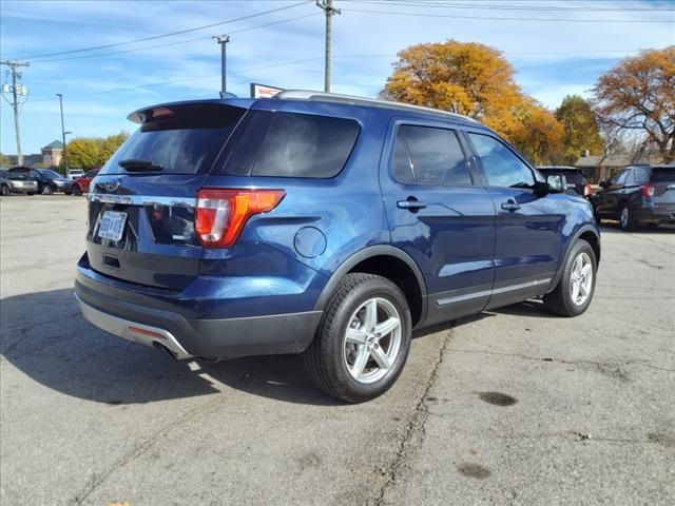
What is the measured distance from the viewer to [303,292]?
2979 mm

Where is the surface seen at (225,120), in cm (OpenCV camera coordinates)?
(-63, -74, 308)

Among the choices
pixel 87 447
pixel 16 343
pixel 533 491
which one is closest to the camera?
pixel 533 491

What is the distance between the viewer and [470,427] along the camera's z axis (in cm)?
309

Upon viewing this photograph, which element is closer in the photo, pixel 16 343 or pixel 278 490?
pixel 278 490

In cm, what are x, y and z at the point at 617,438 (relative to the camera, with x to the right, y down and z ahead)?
(150, 99, 296)

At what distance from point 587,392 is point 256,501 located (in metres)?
2.28

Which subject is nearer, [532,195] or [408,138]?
[408,138]

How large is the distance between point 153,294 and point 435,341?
98.8 inches

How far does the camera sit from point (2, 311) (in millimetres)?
5539

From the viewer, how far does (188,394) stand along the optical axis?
3.59 metres

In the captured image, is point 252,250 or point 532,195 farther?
point 532,195

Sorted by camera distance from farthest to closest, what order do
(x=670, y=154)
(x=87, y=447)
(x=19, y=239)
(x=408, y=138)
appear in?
(x=670, y=154) > (x=19, y=239) > (x=408, y=138) > (x=87, y=447)

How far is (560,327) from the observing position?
5.09m

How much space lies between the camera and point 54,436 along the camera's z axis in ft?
9.99

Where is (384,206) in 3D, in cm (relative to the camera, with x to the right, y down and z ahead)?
(29, -29, 339)

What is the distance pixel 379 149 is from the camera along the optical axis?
3500 millimetres

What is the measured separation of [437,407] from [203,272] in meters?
1.63

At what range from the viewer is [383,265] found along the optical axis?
3.60m

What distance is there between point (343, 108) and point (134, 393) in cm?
228

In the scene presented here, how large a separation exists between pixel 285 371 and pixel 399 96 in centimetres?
4360

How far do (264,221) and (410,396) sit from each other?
5.01 feet

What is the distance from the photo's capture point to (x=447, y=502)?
2414mm
